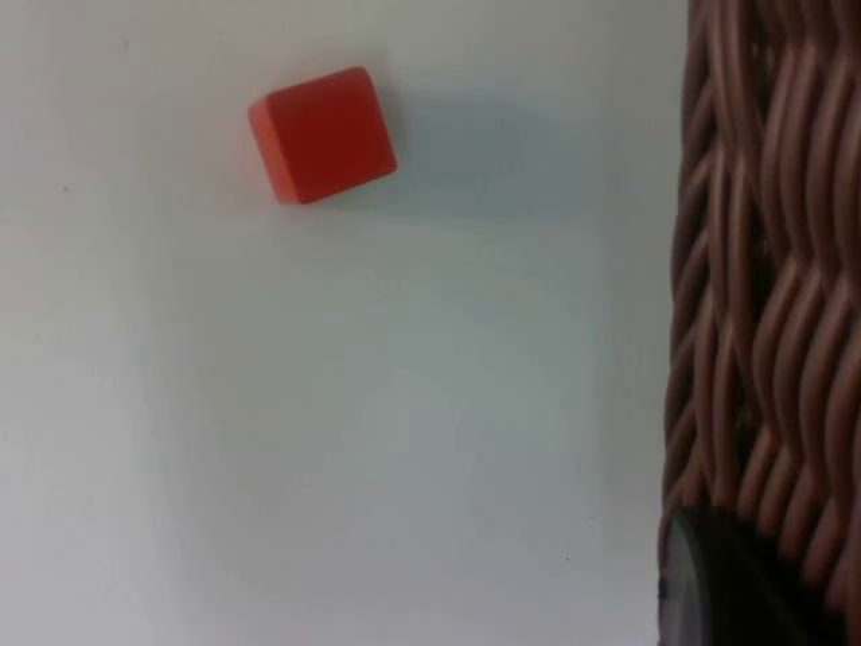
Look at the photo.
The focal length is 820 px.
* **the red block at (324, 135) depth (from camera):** 218 mm
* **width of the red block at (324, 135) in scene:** 36 mm
